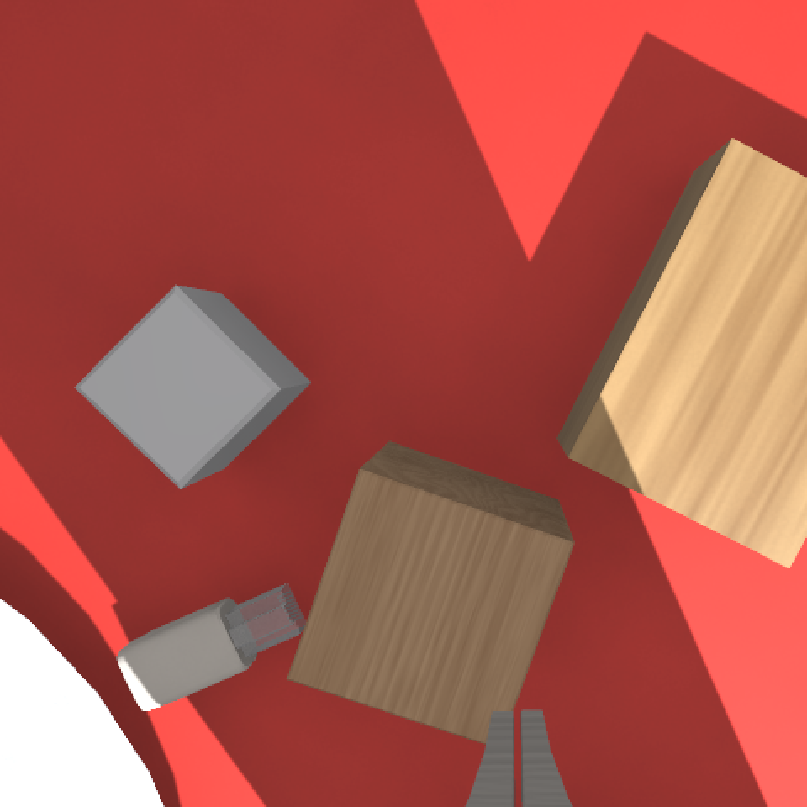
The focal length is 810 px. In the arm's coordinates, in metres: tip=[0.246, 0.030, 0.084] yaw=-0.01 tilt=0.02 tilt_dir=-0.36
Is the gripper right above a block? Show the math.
Block: pixel (754, 350)
Spot straight below the gripper: (513, 654)
Gap right in the image ≈ 0.052 m
Gap up in the image ≈ 0.060 m
Image right, in the arm's axes = (cos(yaw), sin(yaw)) = (cos(-0.01), sin(-0.01)) = (1.000, -0.010)
Image up, in the arm's axes = (-sin(yaw), cos(yaw)) = (0.010, 1.000)
Move = gap right × image right + gap up × image up = 0.052 × (1.000, -0.010) + 0.060 × (0.010, 1.000) = (0.053, 0.059) m
Goal = tip + move = (0.246, 0.030) + (0.053, 0.059) = (0.299, 0.089) m
Distance to move = √(0.053² + 0.059²) = 0.079 m
Lined up (within 0.02 m)? 0.079 ≥ 0.02, so no
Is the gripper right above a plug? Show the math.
Plug: pixel (207, 646)
Spot straight below the gripper: (513, 654)
Gap right in the image ≈ -0.073 m
Gap up in the image ≈ -0.009 m
Image right, in the arm's axes = (cos(yaw), sin(yaw)) = (cos(-0.01), sin(-0.01)) = (1.000, -0.010)
Image up, in the arm's axes = (-sin(yaw), cos(yaw)) = (0.010, 1.000)
Move = gap right × image right + gap up × image up = -0.073 × (1.000, -0.010) + (-0.009) × (0.010, 1.000) = (-0.073, -0.008) m
Goal = tip + move = (0.246, 0.030) + (-0.073, -0.008) = (0.173, 0.022) m
Distance to move = √((-0.073)² + (-0.008)²) = 0.073 m
Lined up (within 0.02 m)? 0.073 ≥ 0.02, so no
